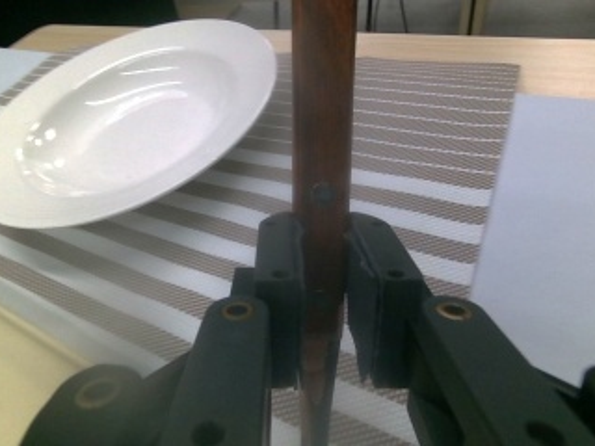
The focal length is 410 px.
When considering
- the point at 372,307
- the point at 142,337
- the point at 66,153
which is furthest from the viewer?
the point at 66,153

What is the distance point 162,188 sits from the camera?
0.647 ft

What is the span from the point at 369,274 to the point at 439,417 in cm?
2.6

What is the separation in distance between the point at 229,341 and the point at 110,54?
1.102 feet

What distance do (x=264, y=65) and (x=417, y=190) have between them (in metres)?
0.124

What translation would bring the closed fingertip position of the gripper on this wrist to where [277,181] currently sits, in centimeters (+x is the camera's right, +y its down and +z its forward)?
(-1.6, -3.1, 12.1)

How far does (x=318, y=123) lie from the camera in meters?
0.083

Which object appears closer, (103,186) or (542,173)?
(542,173)

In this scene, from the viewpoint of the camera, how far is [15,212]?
214 millimetres

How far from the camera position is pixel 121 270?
21.4 cm

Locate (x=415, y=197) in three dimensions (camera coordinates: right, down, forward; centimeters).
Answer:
(6.0, -1.3, 20.7)

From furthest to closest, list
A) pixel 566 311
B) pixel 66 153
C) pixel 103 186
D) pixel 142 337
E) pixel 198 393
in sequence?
pixel 66 153, pixel 103 186, pixel 142 337, pixel 566 311, pixel 198 393

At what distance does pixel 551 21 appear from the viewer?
1.362m

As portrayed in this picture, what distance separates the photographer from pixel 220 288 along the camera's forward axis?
0.194 metres

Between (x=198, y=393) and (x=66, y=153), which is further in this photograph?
(x=66, y=153)

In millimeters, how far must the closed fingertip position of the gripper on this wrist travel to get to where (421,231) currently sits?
97

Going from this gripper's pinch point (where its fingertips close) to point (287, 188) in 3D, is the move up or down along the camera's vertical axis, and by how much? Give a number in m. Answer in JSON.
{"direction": "up", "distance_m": 0.026}

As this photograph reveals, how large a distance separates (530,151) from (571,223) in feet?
0.158

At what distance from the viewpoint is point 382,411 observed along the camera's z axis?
148 millimetres

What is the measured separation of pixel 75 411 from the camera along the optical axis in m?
0.052

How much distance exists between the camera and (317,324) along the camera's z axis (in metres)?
0.090

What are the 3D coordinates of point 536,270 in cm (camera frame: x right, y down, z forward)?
(9.9, 2.0, 17.0)

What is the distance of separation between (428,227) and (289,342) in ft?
0.452

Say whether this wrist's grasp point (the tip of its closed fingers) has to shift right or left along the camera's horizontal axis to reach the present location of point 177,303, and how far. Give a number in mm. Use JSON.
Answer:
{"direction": "left", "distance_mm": 63}

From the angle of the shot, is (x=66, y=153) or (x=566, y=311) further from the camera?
(x=66, y=153)

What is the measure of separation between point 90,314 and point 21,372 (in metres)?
0.038

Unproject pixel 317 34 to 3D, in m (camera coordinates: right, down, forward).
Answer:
(0.004, -0.038, 0.080)
